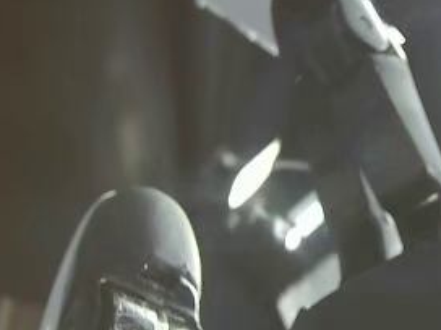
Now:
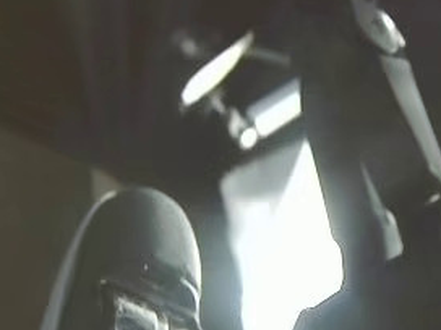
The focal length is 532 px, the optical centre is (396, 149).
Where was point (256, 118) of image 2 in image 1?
[296, 219]
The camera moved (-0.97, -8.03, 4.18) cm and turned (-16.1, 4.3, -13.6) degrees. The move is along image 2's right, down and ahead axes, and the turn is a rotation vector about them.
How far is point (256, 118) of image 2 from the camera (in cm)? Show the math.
Match in image 1: (296, 219)
Lens distortion: small
With the camera's turn undone = (296, 219) rotated by (16.1, -4.3, 13.6) degrees = (257, 39)
Shift in y = 39 - 118 = -79 px
Pixels from centre = 39 - 149 = -110 px
Depth = (focal length × move down - pixels from centre × move ahead) / shift = (532 × (-8.03) - (-110) × 4.18) / (-79) = (-4271.96 - (-459.8)) / (-79) = -3812.16 / (-79) = 48.3 cm
